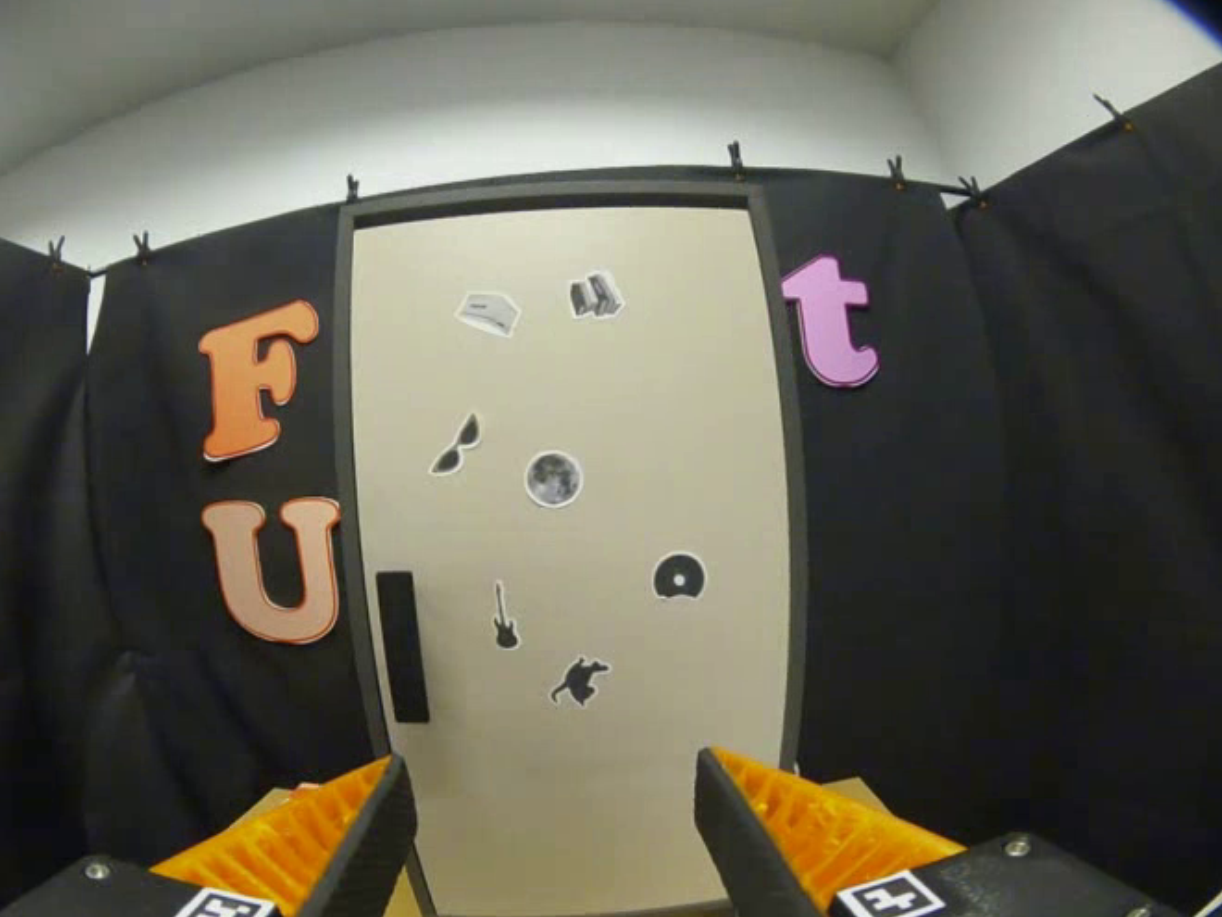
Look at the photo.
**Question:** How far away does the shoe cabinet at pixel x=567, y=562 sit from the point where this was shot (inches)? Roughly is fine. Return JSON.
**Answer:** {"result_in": 18}

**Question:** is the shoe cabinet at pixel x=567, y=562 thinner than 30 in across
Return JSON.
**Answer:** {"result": true}

